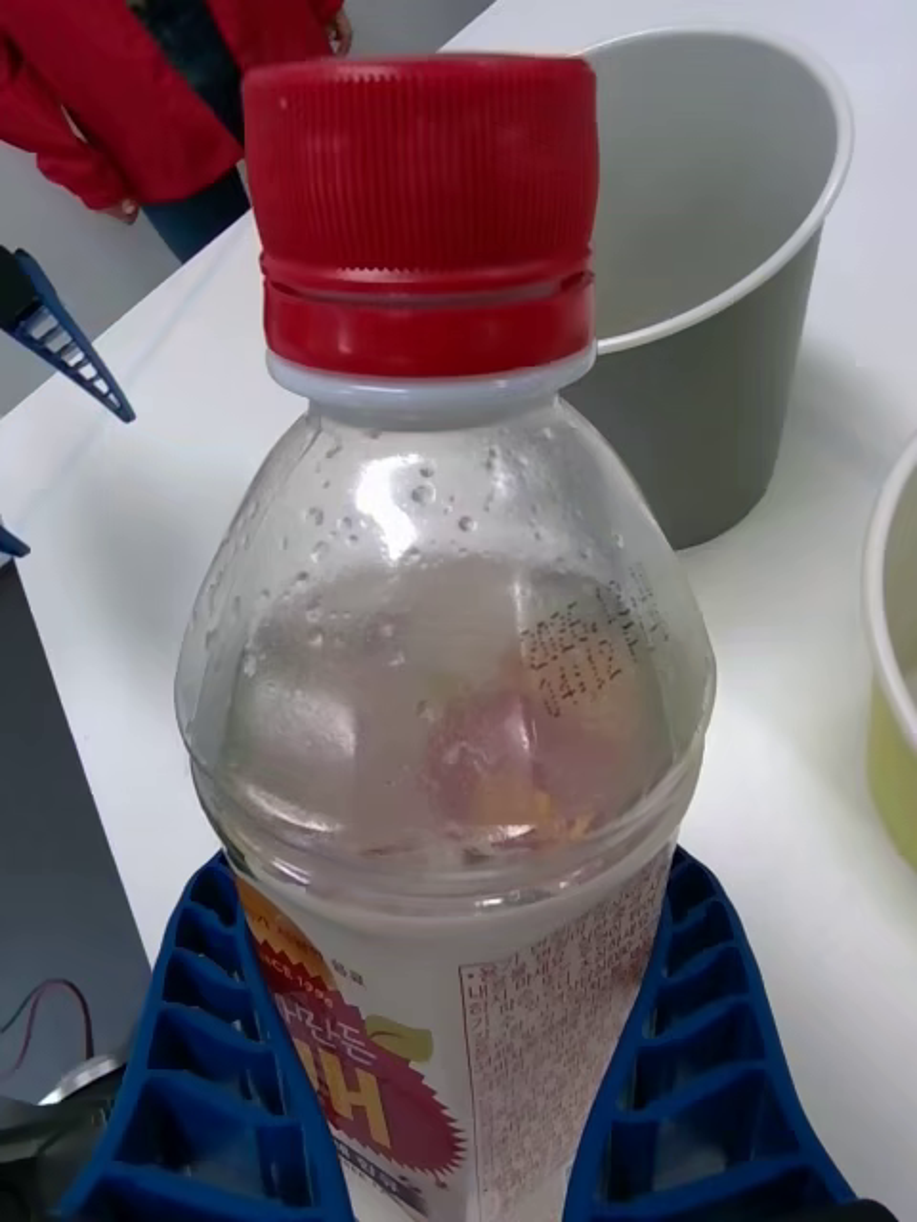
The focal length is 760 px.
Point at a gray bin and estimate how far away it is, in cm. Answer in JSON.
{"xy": [736, 344], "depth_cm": 31.6}
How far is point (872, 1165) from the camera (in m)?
0.342
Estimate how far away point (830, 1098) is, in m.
0.357
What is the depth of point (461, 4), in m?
1.247
